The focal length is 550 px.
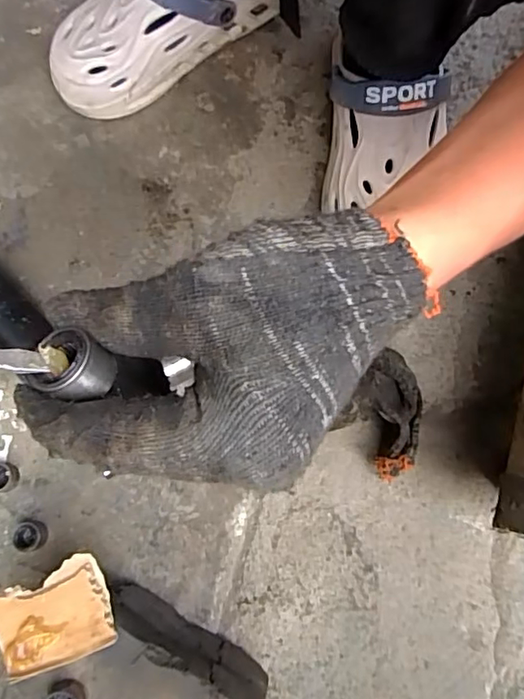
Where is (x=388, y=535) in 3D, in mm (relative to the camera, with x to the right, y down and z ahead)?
(107, 157, 457)

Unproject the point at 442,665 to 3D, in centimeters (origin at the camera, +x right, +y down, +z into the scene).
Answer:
(14.5, 25.4, 43.2)

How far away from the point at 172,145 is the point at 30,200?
0.15 meters

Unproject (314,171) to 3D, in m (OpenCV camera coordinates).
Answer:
(0.051, -0.170, 0.526)

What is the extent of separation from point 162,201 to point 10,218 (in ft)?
0.48

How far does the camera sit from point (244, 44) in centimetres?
55.6

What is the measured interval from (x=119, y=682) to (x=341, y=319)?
0.31 meters

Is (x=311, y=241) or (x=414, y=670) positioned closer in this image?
(x=311, y=241)

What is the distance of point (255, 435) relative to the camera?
0.517ft

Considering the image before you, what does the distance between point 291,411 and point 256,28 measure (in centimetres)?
52.0

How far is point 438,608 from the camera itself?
1.454 ft

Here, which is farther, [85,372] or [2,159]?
[2,159]

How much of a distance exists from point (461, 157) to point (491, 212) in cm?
2.8

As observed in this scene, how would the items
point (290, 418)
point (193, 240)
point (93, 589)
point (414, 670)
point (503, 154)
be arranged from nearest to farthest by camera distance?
point (290, 418)
point (503, 154)
point (93, 589)
point (414, 670)
point (193, 240)

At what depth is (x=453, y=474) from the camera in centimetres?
47.7

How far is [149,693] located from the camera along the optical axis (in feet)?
1.13

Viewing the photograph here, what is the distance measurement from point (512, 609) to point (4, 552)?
1.438 feet

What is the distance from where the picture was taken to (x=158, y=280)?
17.5cm

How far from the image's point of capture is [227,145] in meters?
0.54

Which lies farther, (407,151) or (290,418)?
(407,151)

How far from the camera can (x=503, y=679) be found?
453 mm

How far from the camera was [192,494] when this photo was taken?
0.46m

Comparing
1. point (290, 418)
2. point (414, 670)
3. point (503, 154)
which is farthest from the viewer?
point (414, 670)
